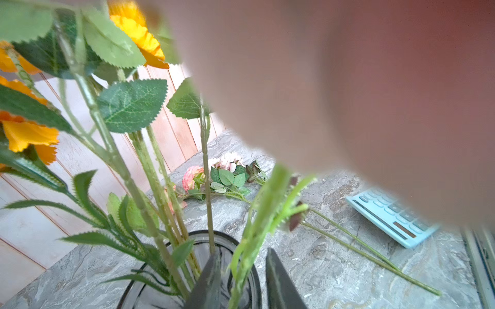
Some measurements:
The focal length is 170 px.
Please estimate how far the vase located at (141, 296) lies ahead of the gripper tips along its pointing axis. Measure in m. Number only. 0.008
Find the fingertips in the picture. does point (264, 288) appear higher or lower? lower
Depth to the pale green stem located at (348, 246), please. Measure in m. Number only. 0.321
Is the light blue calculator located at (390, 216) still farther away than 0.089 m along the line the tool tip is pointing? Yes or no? yes
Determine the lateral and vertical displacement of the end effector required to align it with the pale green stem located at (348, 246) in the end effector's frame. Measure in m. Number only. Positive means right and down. 0.195, 0.194
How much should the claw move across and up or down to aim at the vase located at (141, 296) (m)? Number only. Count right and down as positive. -0.074, 0.054
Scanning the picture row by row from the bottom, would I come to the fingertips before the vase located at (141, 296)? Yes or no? no
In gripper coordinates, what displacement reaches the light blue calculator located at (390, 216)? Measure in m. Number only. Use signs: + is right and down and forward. 0.281, 0.152, 0.183
